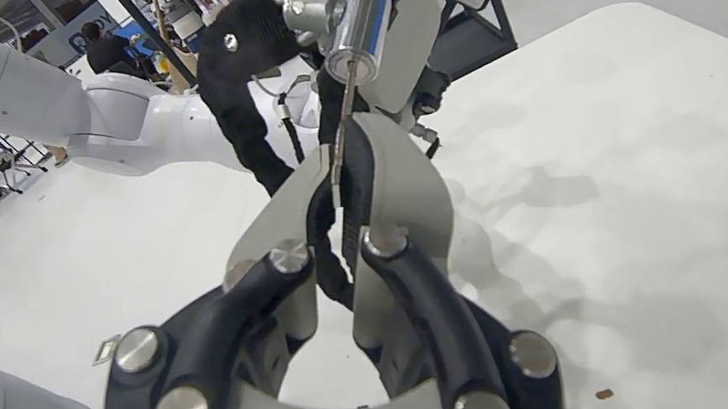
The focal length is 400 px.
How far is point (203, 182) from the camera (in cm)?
261.8
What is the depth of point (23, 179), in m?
4.699
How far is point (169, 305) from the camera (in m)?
1.794
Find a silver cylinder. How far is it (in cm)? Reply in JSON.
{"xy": [361, 30], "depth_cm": 12.6}
